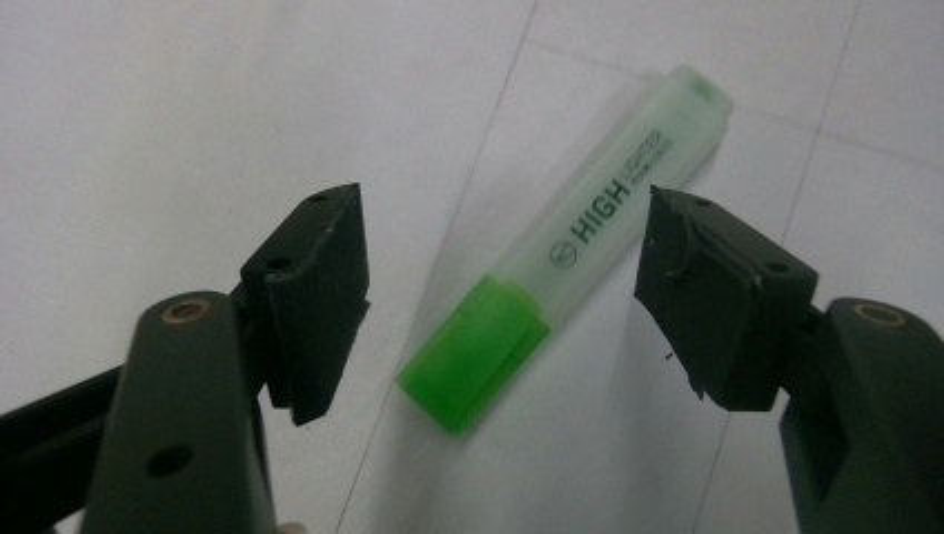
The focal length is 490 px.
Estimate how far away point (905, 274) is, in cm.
13.6
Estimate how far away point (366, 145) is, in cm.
15.1
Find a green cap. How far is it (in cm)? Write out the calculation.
Pixel: (493, 330)
Opposite edges: (425, 410), (525, 293)
Apparent size = √((525 − 425)² + (410 − 293)²) = 154 px
True size ≈ 4.3 cm
Depth = focal length × true size ÷ apparent size = 490 × 4.3 ÷ 154 = 13.7 cm
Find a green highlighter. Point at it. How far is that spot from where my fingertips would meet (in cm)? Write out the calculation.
Where the fingertips would meet: at (493, 246), depth ≈ 10.8 cm
Green highlighter: at (660, 141), depth ≈ 13.0 cm
Ahead = object depth − fingertip depth = 13.0 − 10.8 = 2.2 cm
Right of the fingertips ≈ 4.6 cm
Down from the fingertips ≈ -2.9 cm
Total distance = √(ahead² + right² + down²) = √(2.2² + 4.6² + (-2.9)²) = 5.9 cm
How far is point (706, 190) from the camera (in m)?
0.14
